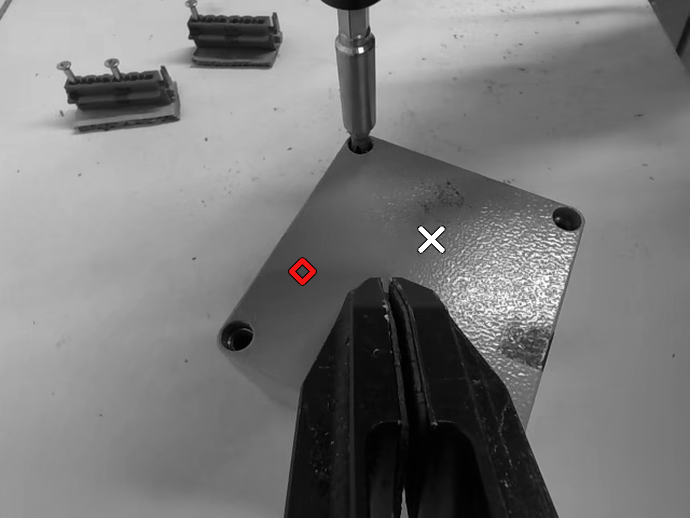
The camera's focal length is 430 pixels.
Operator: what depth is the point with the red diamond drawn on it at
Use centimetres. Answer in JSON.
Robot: {"result_cm": 13.0}
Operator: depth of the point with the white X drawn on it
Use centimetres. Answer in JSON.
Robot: {"result_cm": 11.5}
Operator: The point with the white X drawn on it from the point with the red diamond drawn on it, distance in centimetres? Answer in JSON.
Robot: {"result_cm": 4.0}
